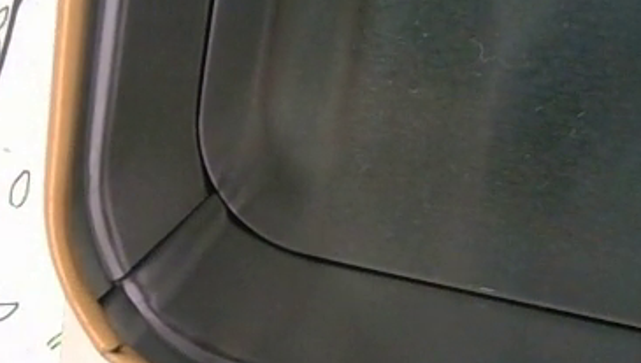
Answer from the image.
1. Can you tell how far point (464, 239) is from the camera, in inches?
4.5 inches from the camera.
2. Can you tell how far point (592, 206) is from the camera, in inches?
4.4 inches from the camera.
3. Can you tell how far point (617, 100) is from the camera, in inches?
4.3 inches from the camera.
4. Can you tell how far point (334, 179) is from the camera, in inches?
4.5 inches from the camera.
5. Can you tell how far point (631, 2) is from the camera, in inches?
4.2 inches from the camera.
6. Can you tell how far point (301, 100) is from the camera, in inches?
4.5 inches from the camera.
